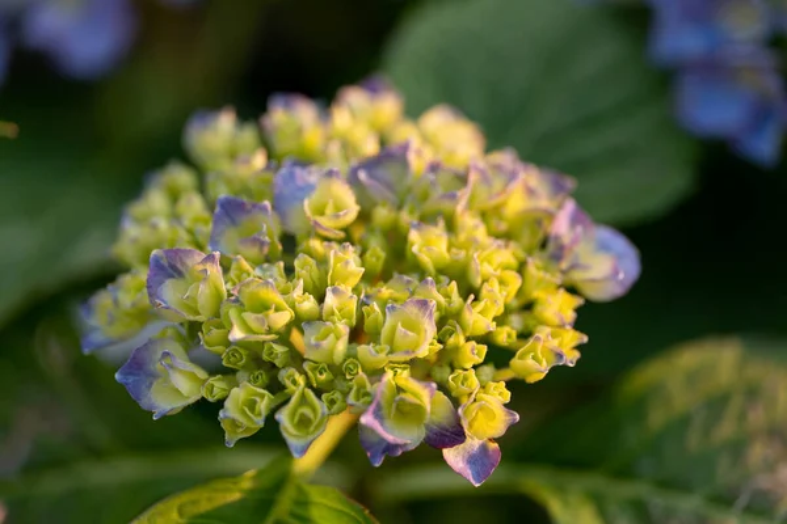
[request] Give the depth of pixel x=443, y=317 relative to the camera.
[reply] 256 mm.
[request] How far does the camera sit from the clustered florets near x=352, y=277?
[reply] 253 mm.
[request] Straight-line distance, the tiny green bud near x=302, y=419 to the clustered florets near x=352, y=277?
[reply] 26 mm.
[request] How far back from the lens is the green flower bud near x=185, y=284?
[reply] 254 mm.
